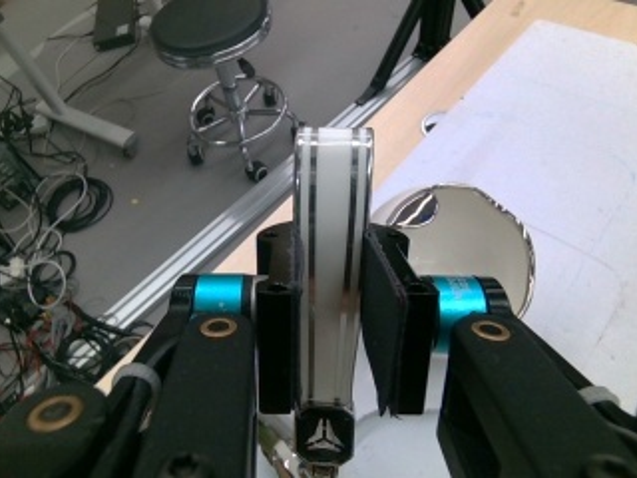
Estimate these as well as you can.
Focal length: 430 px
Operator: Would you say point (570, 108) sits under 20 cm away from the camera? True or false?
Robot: False.
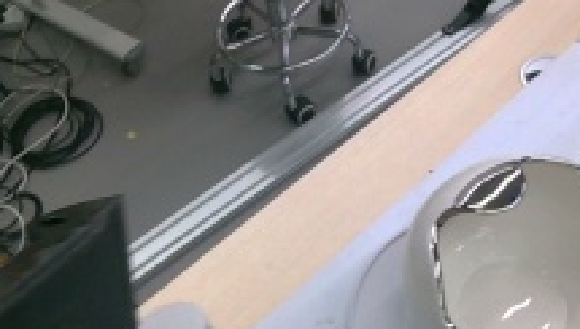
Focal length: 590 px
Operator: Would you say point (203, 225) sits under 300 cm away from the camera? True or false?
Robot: True.
